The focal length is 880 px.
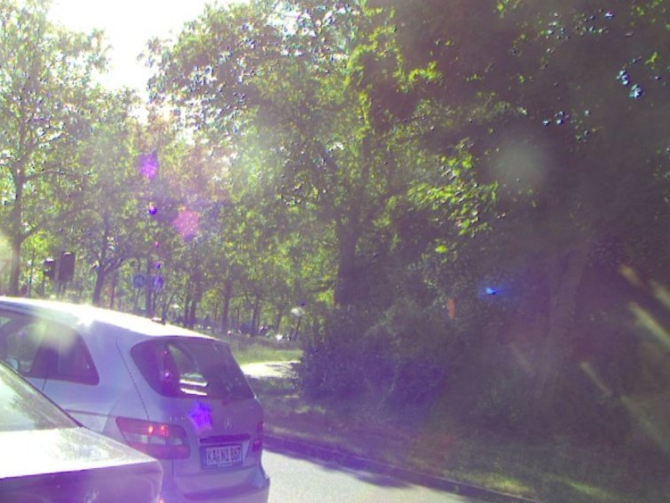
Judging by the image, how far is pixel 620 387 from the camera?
1459 centimetres

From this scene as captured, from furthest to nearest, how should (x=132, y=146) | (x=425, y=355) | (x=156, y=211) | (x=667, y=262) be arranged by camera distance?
(x=132, y=146), (x=156, y=211), (x=667, y=262), (x=425, y=355)

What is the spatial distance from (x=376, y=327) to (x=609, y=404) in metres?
4.95

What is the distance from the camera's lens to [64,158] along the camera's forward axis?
34.5 meters

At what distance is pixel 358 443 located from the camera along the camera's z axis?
13.6 meters

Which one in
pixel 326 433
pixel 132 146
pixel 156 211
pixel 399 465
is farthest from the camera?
pixel 132 146

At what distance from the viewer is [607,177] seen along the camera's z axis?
13.0m

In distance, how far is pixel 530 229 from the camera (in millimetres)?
13614

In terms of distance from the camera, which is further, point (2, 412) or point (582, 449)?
point (582, 449)

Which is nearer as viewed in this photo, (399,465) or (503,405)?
(399,465)

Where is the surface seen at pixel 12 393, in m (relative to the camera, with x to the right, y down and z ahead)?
(-1.25, 0.53, 3.26)

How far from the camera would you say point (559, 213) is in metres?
14.9

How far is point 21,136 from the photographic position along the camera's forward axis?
31.8m

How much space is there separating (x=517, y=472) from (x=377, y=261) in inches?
869

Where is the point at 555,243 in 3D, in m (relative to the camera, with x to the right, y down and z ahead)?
(3.08, -0.07, 13.70)

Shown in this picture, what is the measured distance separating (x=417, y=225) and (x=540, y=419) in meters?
3.97

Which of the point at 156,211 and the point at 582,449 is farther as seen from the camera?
the point at 156,211

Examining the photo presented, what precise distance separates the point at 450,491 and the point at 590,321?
20.2ft

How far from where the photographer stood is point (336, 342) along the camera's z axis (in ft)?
61.6

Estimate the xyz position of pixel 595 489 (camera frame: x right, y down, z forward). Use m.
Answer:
(3.33, 3.01, 12.19)

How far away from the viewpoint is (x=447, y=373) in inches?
629

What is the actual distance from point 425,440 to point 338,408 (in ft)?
9.04

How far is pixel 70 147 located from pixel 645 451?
2446cm
